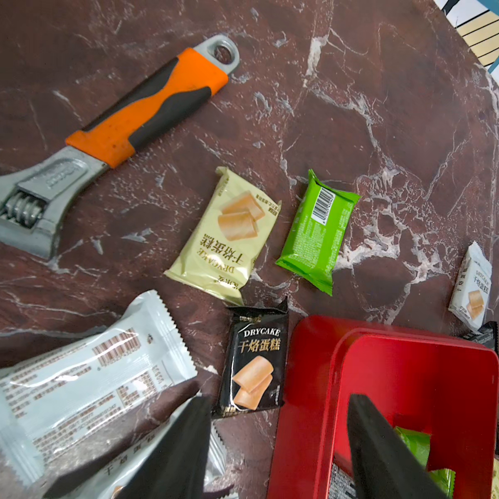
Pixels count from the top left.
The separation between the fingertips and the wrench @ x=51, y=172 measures 0.15 m.
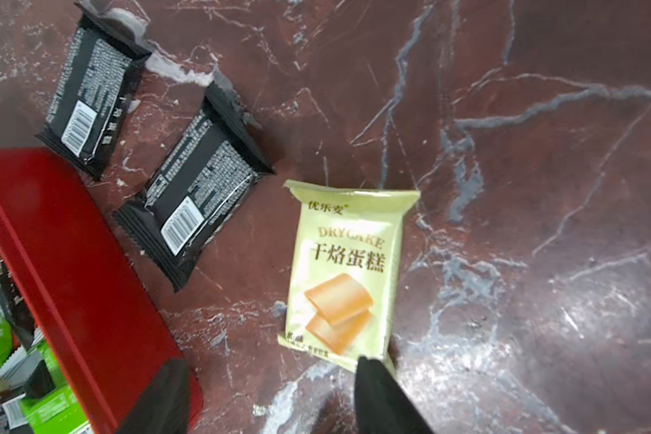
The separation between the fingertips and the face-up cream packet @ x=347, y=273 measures 0.07 m.
